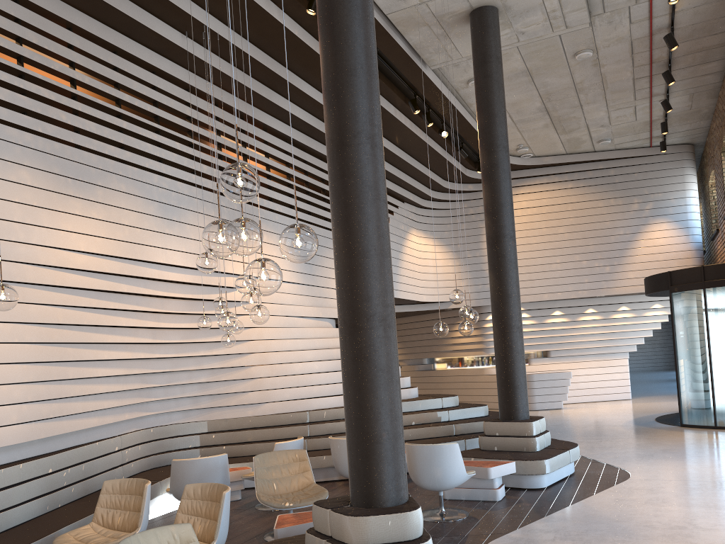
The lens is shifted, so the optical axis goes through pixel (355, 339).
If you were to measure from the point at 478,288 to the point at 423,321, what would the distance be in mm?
2613

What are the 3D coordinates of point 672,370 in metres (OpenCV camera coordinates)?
(14.70, 1.42, 28.95)

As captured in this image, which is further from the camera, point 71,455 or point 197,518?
point 71,455

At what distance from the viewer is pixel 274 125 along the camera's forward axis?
958cm

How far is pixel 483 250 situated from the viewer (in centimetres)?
1578

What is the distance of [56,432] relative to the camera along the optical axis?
6.11 meters

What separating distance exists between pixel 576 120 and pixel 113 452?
10823mm

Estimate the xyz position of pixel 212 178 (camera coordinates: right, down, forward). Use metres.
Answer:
(-1.90, -2.15, 8.31)

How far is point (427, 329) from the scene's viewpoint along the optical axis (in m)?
17.9

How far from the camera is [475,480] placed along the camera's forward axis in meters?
6.82

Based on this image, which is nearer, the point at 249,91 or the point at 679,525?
the point at 679,525

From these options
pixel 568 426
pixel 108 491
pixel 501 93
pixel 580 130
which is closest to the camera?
pixel 108 491

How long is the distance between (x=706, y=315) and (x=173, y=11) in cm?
934

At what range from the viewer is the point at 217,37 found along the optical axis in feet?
24.6

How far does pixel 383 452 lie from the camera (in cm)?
386

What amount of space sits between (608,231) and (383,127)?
689cm

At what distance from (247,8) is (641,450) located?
7.91m

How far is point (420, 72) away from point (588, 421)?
758 cm

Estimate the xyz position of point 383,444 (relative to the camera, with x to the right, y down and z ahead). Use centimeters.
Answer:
(17, 65, 387)

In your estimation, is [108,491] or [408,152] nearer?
[108,491]

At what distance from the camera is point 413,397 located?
1010cm

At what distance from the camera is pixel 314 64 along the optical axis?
28.7 feet

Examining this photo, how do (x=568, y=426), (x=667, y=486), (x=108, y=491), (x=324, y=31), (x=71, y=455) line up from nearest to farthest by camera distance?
(x=324, y=31), (x=108, y=491), (x=71, y=455), (x=667, y=486), (x=568, y=426)
